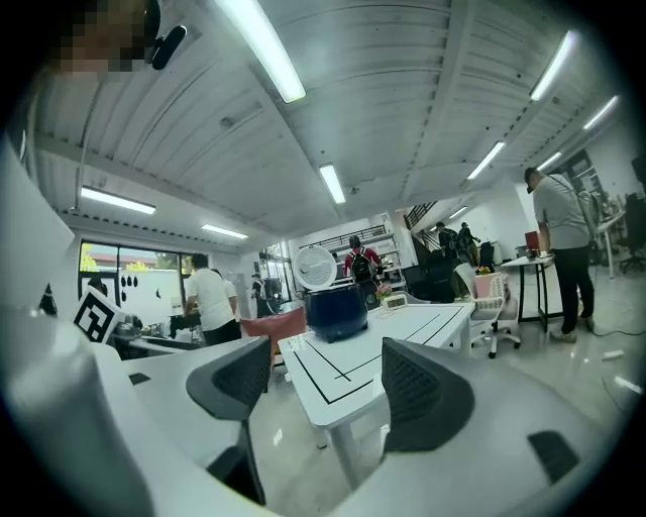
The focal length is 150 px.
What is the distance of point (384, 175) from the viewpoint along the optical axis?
273.5 cm

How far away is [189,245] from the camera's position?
10.877 ft

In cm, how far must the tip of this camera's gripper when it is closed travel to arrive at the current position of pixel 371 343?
49.7

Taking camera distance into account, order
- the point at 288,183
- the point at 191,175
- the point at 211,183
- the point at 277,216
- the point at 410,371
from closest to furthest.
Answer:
the point at 410,371, the point at 191,175, the point at 211,183, the point at 288,183, the point at 277,216

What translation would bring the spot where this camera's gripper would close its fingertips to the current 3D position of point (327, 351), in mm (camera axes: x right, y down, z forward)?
(23, 276, 407)

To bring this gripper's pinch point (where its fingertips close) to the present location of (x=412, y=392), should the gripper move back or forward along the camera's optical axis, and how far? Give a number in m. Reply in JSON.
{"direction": "back", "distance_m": 0.052}

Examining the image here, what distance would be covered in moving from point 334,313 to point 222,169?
246.7 cm

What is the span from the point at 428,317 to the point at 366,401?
1.661 ft

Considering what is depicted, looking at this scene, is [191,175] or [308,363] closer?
[308,363]

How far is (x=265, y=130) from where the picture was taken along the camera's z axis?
55.24 inches

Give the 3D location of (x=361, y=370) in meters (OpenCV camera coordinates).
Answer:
(0.104, 0.292, 0.356)

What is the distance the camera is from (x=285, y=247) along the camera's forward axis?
5046 millimetres

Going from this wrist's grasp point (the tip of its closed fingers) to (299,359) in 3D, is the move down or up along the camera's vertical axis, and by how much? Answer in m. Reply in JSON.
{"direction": "down", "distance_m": 0.293}

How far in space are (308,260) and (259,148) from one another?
5.982 ft

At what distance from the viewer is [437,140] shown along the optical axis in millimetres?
1777

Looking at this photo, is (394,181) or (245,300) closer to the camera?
(394,181)

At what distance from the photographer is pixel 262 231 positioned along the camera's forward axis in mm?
3927

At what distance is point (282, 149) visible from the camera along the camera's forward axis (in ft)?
5.772

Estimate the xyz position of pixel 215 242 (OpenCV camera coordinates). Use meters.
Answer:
(-3.326, -0.599, 4.126)

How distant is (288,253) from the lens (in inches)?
197.41

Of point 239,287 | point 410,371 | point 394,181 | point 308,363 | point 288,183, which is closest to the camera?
point 410,371

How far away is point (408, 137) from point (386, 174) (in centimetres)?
92.2

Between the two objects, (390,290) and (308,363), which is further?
(390,290)

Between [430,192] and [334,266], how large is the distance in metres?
4.469

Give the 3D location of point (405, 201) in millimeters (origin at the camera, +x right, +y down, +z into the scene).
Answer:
(2312, -1714, 3835)

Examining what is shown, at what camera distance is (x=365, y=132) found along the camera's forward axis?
5.523 ft

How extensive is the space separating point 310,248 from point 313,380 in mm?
669
